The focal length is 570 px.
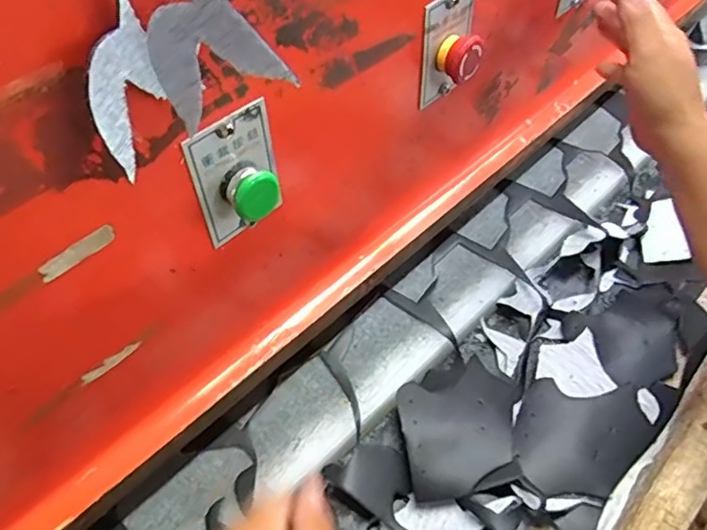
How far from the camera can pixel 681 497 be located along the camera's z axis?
0.431 m

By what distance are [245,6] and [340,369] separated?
0.329m

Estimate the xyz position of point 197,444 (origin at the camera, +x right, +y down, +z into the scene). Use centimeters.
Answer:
(-13.3, 15.4, 49.3)

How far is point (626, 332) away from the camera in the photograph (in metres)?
0.565

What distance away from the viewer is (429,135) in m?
0.687

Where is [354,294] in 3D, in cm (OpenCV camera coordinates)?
(0.1, 2.8, 53.1)

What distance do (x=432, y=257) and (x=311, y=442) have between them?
0.771 feet

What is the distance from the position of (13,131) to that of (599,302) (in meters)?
0.552

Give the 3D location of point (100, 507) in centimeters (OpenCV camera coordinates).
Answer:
(-18.4, 17.6, 42.0)

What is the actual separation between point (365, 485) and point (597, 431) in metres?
0.204

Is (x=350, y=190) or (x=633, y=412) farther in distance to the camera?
(x=350, y=190)

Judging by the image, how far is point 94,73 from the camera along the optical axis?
0.247 metres

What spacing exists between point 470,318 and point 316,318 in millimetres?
160

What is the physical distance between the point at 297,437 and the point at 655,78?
40.3 cm

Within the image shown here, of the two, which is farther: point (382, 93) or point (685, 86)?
point (382, 93)

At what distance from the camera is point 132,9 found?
25.2cm

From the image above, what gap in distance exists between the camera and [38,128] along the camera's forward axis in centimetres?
26.0

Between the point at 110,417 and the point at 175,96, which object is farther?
the point at 110,417

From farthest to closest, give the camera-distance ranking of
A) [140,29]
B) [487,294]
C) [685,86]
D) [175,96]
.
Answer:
[487,294], [685,86], [175,96], [140,29]

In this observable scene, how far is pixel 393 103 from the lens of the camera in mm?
654

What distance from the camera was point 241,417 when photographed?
50.8 centimetres

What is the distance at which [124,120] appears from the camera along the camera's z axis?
274 mm

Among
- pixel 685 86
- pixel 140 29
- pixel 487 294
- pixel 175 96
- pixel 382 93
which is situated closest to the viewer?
pixel 140 29
